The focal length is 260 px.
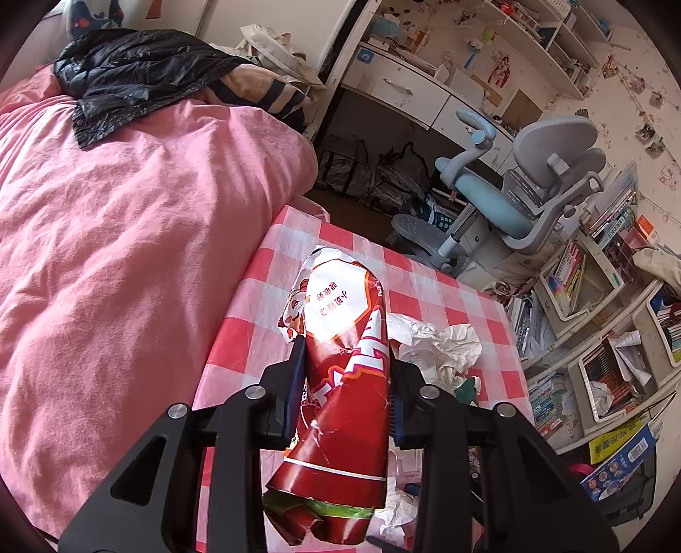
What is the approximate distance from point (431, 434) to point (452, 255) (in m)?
1.079

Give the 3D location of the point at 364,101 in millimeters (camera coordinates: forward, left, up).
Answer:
(1298, -149, 1041)

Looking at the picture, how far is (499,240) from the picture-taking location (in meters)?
0.987

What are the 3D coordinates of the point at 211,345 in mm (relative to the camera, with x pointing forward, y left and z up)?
(223, 121, -65)

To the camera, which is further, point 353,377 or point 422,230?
point 422,230

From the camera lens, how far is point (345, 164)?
129.6 centimetres

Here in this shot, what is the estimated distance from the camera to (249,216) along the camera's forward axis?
0.328m

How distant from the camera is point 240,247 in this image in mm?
300

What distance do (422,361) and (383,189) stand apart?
1276mm

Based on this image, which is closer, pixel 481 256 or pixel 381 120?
pixel 481 256

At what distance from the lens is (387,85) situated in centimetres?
82.8

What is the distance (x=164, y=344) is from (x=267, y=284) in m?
0.141

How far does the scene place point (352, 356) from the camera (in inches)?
3.66

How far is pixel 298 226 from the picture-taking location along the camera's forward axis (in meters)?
0.382

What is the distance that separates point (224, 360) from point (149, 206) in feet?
0.600

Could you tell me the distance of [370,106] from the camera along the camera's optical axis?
1320 millimetres

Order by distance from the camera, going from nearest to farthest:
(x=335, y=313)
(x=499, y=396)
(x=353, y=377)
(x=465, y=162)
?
(x=353, y=377)
(x=335, y=313)
(x=499, y=396)
(x=465, y=162)

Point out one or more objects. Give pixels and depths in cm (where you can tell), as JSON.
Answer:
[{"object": "black jacket", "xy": [131, 72]}, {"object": "grey-blue swivel chair", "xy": [523, 199], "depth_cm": 65.4}, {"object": "bed", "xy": [127, 238], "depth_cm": 18.7}]
